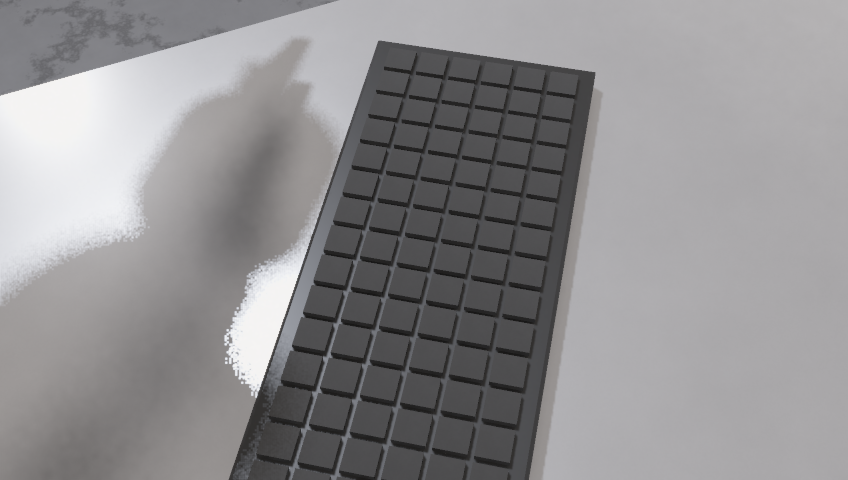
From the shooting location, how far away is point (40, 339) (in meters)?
0.53

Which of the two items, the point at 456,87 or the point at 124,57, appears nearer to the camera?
the point at 456,87

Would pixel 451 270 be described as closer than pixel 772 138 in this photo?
Yes

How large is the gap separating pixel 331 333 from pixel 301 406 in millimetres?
42

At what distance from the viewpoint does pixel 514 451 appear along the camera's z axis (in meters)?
0.48

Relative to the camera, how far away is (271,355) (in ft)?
1.66

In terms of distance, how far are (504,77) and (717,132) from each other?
12.5cm

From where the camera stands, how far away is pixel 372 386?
492 millimetres

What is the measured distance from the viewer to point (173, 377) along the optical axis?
0.51 meters

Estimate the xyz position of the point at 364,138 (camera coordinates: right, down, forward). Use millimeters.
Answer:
(-33, -56, 582)

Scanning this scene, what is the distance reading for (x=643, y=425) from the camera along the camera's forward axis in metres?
0.50

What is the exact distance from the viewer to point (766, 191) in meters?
0.58

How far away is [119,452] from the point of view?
0.49 meters

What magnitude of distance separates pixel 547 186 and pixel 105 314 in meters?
0.24

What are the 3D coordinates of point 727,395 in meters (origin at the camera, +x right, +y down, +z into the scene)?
(0.145, 0.074, 0.508)

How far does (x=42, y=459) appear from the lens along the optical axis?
489 millimetres

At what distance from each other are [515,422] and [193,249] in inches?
7.73

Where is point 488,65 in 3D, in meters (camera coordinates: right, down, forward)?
(0.037, -0.101, 0.615)

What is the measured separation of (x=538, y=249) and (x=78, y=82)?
296 millimetres

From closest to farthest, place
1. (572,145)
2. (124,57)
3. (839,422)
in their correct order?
1. (839,422)
2. (572,145)
3. (124,57)

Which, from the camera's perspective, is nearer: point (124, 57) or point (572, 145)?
point (572, 145)

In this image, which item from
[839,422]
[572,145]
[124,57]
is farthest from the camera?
[124,57]

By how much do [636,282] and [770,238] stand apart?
0.08m
